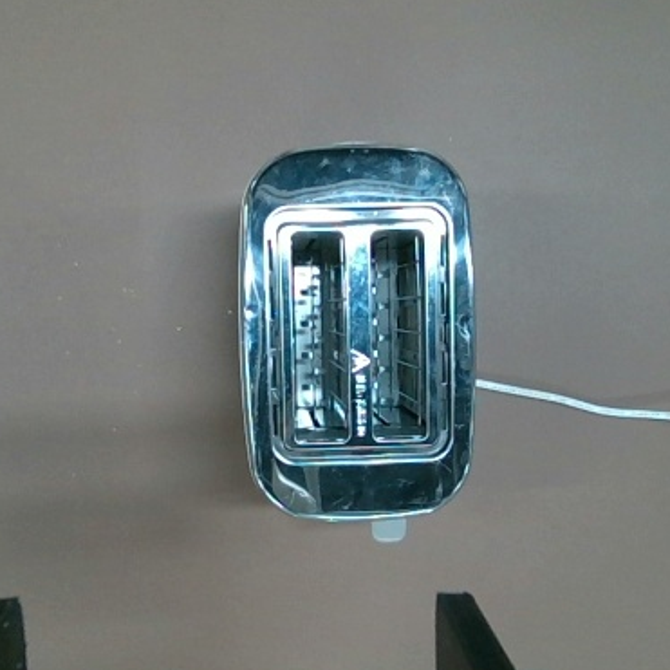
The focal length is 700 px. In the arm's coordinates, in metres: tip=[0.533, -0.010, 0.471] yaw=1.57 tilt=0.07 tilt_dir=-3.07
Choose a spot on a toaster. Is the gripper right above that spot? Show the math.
Toaster: at (354, 313)
Spot straight below the gripper: (259, 423)
Offset right in the picture ≈ 0.065 m
Offset up in the picture ≈ 0.070 m
Picture right, in the arm's axes = (cos(yaw), sin(yaw)) = (cos(1.57), sin(1.57)) = (0.001, 1.000)
Picture up, in the arm's axes = (-sin(yaw), cos(yaw)) = (-1.000, 0.001)
Move = offset right × picture right + offset up × picture up = 0.065 × (0.001, 1.000) + 0.070 × (-1.000, 0.001) = (-0.070, 0.065) m
Target = tip + move = (0.533, -0.010) + (-0.070, 0.065) = (0.463, 0.055) m
Length of the move = √((-0.070)² + 0.065²) = 0.096 m
Lined up (within 0.02 m)? 0.096 ≥ 0.02, so no
